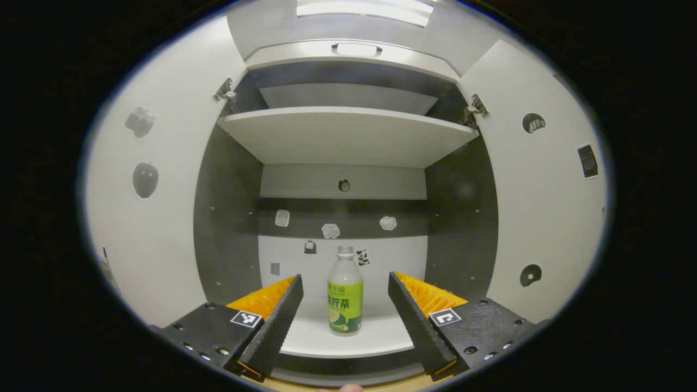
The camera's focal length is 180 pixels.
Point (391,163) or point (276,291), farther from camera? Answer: I'd go with point (391,163).
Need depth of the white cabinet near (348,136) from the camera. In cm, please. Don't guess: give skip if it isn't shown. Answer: The white cabinet near (348,136) sits about 30.8cm away.
